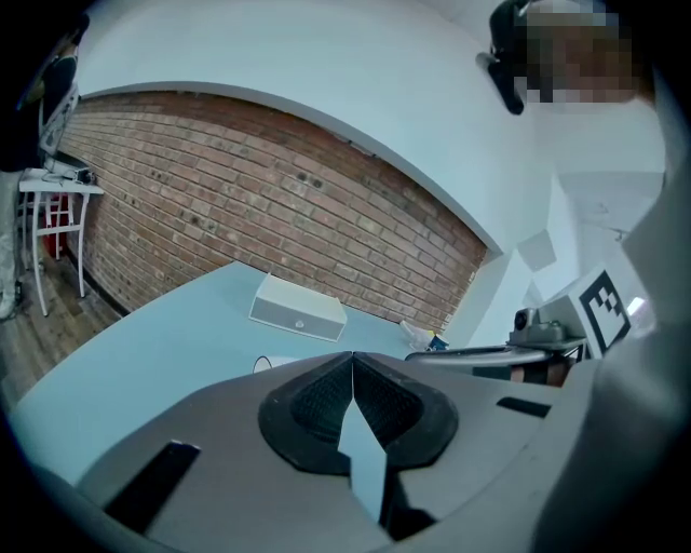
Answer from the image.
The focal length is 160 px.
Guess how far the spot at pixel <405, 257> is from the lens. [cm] About 76 cm.
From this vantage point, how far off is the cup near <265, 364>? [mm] About 197 mm.
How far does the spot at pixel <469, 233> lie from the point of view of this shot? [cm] About 80 cm.
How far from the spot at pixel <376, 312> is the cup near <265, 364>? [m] About 0.66 m.
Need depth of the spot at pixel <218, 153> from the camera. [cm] About 48 cm.
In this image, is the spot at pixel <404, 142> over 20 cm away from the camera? Yes.
